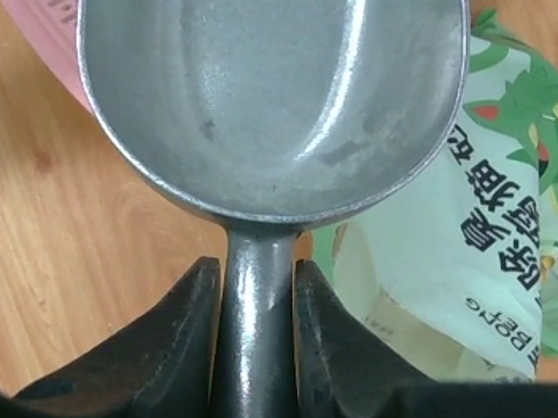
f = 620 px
<question>Which sits closer to the camera, the spot at pixel column 372, row 183 or the spot at pixel column 511, row 143, in this frame? Reply in plain English.</question>
<answer>The spot at pixel column 372, row 183 is closer to the camera.</answer>
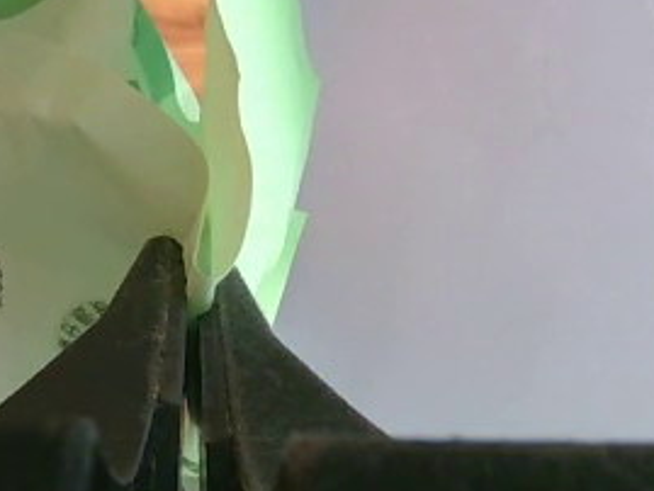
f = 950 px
<question>Which sits closer to the camera, the spot at pixel column 322, row 348 or the spot at pixel column 88, row 227, in this frame? Reply in plain English.</question>
<answer>The spot at pixel column 88, row 227 is closer to the camera.</answer>
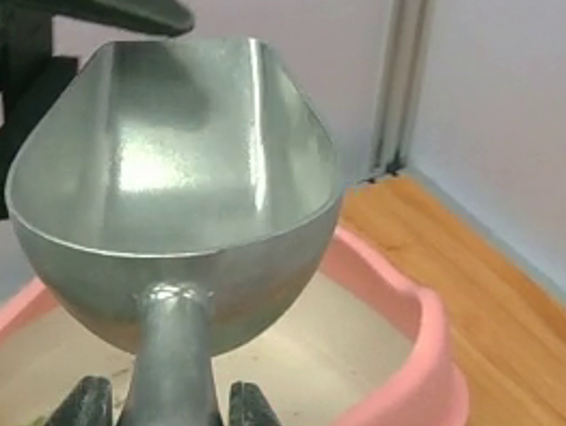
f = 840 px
<question>Which sits closer to the camera, the spot at pixel column 379, row 132 or the spot at pixel column 113, row 102, in this frame? Reply in plain English.</question>
<answer>The spot at pixel column 113, row 102 is closer to the camera.</answer>
